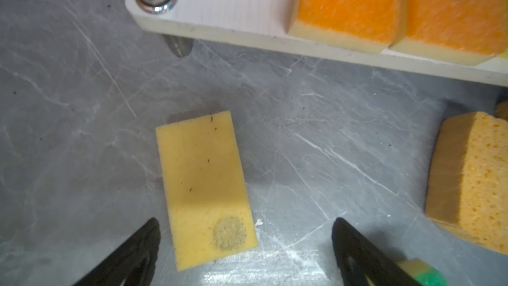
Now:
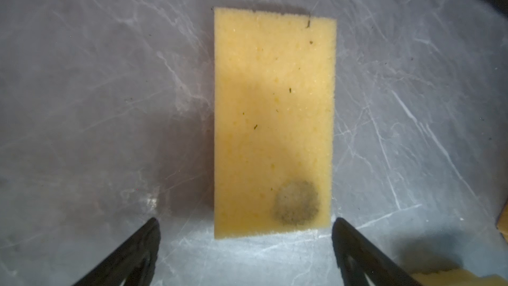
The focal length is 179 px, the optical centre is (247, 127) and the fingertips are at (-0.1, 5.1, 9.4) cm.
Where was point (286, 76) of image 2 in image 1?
[204, 153]
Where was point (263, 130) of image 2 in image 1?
[196, 190]
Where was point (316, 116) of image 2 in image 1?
[230, 172]
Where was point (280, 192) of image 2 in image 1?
[216, 228]
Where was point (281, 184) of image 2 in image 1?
[215, 222]
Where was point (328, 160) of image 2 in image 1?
[245, 198]
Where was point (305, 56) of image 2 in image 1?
[214, 137]
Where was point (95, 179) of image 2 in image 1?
[103, 246]
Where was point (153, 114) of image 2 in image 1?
[133, 194]
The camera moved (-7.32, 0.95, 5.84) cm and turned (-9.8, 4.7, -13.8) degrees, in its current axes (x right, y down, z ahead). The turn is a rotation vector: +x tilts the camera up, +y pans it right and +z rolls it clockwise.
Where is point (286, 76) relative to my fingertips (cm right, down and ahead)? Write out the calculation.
Same point in image 1: (204, 153)
Lens distortion: small
Without the rotation = (204, 153) rotated by (9.8, -4.7, 13.8) degrees = (187, 110)
Parallax in x = 187 − 286 = -99 px
Pixels from centre = 187 − 247 = -60 px
Depth = (focal length × move right − pixels from centre × move ahead) / parallax = (179 × (-7.32) − (-60) × 5.84) / (-99) = (-1310.28 − (-350.4)) / (-99) = -959.88 / (-99) = 9.7 cm
Right of the camera ≈ 2.1 cm
Down from the camera ≈ -2.6 cm
Offset = (right, down, depth) − fingertips = (2.1, -2.6, 9.7) − (-0.1, 5.1, 9.4) = (2.2, -7.7, 0.3) cm
Between the fingers? no
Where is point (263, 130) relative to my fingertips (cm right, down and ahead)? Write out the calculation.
Same point in image 1: (196, 190)
Lens distortion: small
Without the rotation = (196, 190) rotated by (9.8, -4.7, 13.8) degrees = (172, 143)
Parallax in x = 172 − 263 = -91 px
Pixels from centre = 172 − 247 = -75 px
Depth = (focal length × move right − pixels from centre × move ahead) / parallax = (179 × (-7.32) − (-75) × 5.84) / (-91) = (-1310.28 − (-438)) / (-91) = -872.28 / (-91) = 9.6 cm
Right of the camera = (x − centre x) × depth / focal length = (263 − 247) × 9.6 / 179 = 0.9 cm
Down from the camera = (y − centre y) × depth / focal length = (130 − 127) × 9.6 / 179 = 0.2 cm
Offset = (right, down, depth) − fingertips = (0.9, 0.2, 9.6) − (-0.1, 5.1, 9.4) = (1.0, -4.9, 0.2) cm
Between the fingers? no
